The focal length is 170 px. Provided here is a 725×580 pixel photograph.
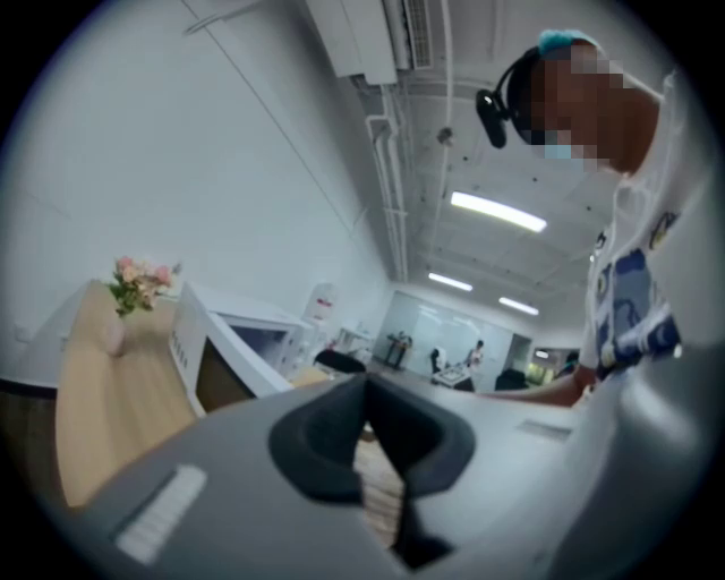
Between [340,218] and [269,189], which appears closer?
[269,189]

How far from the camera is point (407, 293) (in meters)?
5.53

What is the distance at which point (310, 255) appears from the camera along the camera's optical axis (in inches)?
70.44

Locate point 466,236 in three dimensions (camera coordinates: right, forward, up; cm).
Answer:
(240.7, 357.8, 127.8)

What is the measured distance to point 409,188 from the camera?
234.8 centimetres

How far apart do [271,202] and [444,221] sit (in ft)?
11.63

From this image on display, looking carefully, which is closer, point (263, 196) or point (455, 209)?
point (263, 196)

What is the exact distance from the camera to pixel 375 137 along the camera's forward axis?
140.2 cm

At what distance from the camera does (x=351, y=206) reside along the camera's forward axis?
2178mm

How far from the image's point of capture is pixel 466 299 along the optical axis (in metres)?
5.05

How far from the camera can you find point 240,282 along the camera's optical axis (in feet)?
3.68

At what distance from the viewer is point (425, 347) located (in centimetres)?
486.4

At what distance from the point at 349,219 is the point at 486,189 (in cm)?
216.3

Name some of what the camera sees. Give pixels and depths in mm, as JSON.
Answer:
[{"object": "microwave", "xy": [221, 350], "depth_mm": 252}]

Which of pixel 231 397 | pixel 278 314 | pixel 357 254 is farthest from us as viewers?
pixel 357 254

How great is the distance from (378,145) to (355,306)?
268.7 cm

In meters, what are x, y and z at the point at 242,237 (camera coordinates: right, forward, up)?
(-0.848, 1.026, 0.373)

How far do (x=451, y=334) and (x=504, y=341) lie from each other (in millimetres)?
1831
